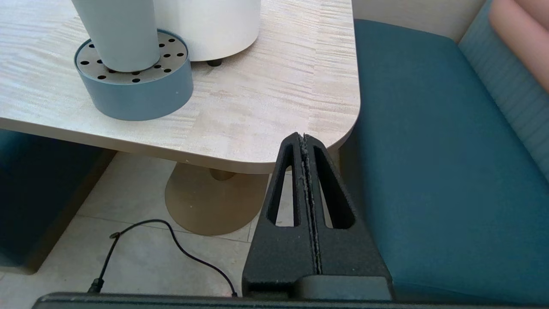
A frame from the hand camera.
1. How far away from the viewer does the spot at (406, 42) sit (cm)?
around 102.9 cm
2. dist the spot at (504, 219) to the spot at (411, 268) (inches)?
around 10.2 in
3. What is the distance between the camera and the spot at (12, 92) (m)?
around 0.324 m
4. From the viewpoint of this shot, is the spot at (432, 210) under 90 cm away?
yes
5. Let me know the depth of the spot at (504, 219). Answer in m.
around 0.595 m
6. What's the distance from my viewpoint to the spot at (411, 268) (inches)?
around 20.6 in
